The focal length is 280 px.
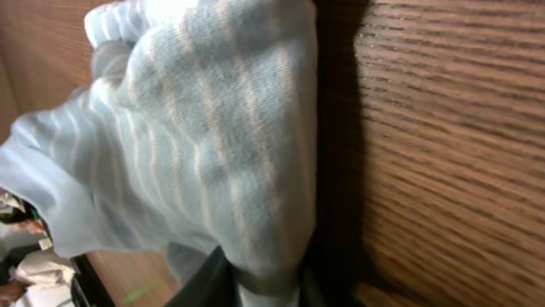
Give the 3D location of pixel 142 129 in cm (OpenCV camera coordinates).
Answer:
(-4.7, -0.9, 10.1)

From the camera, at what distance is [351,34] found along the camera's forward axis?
0.218 ft

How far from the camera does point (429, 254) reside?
0.067 m

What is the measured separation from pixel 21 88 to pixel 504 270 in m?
0.666

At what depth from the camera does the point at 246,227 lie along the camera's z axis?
0.077 meters

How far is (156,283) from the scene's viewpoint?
0.229 meters

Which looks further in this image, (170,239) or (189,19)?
(170,239)

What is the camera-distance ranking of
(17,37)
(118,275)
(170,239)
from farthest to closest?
(17,37)
(118,275)
(170,239)

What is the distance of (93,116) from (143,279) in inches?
7.64

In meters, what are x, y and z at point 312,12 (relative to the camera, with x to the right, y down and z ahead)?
(0.010, -0.034, 0.066)

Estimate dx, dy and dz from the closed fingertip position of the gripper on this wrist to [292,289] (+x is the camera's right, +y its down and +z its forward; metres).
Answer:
(0.007, 0.007, -0.011)

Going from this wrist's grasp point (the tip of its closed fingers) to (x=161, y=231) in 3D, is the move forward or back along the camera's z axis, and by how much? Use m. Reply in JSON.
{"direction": "forward", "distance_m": 0.023}

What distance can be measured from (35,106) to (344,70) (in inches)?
20.95

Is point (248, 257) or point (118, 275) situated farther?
point (118, 275)

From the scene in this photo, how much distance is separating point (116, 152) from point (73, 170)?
25mm

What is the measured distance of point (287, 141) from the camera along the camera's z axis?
0.235 ft

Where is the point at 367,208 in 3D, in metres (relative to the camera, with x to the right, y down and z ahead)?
(0.027, 0.015, 0.075)

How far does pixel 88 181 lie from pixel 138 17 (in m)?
0.074

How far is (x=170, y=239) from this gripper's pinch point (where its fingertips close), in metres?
0.048

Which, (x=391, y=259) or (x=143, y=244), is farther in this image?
(x=143, y=244)

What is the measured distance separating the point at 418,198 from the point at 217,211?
0.053 m

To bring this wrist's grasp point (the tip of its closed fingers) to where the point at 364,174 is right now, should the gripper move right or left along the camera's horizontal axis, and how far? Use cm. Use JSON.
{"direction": "right", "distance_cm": 2.5}

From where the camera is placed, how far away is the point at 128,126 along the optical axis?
10.8 cm

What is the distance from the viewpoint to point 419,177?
64 millimetres

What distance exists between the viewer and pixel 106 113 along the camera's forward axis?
0.117m

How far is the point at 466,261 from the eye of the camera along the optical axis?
0.062 meters

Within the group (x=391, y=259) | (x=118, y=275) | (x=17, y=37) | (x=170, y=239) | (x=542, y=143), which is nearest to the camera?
(x=542, y=143)
